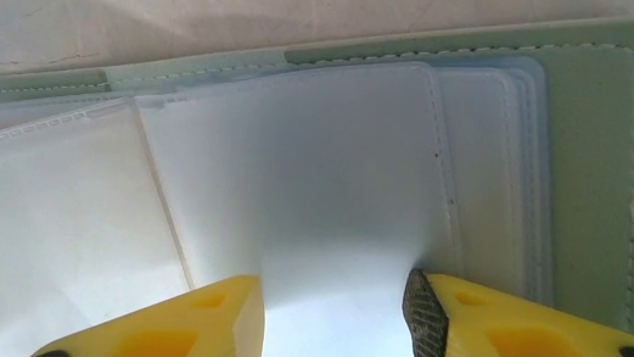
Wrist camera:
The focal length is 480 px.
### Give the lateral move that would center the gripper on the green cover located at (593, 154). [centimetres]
Right: 4 centimeters

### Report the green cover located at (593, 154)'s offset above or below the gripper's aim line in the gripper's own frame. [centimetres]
Up: 4 centimeters

